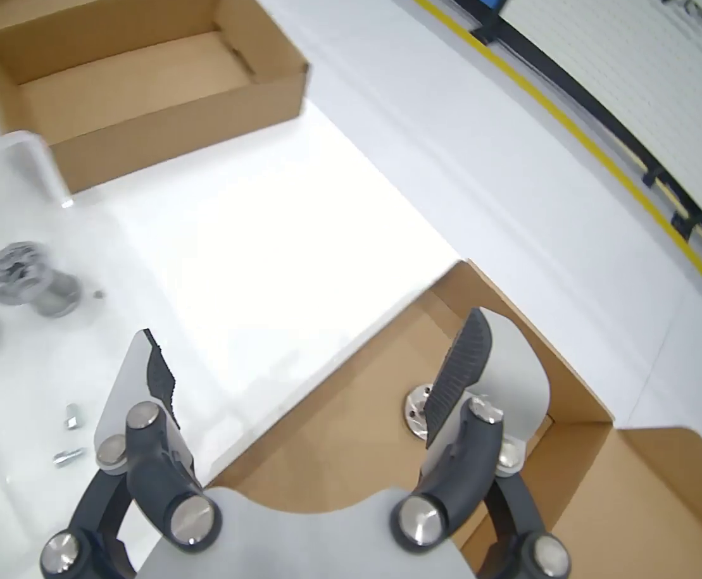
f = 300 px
Operator: Quick one: depth of the point at (219, 247), in centimeters?
Robot: 31.3 centimeters.
Operator: Which lies at the greater depth: the point at (130, 211) or the point at (2, 460)?
Robot: The point at (130, 211).
Operator: how far away is the point at (578, 392) from the camera in this shot
Use centimeters.
Robot: 28.3 centimeters.
